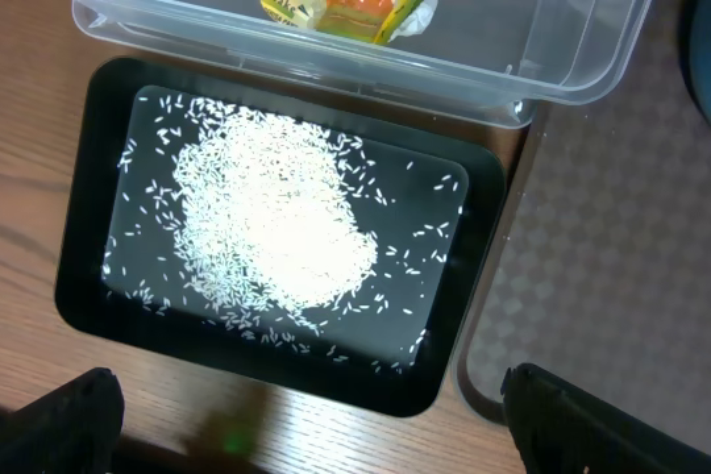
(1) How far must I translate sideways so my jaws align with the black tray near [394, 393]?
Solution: Right 2.5 in
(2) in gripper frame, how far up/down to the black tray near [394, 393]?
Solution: Down 6.6 in
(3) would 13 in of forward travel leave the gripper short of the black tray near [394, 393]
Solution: No
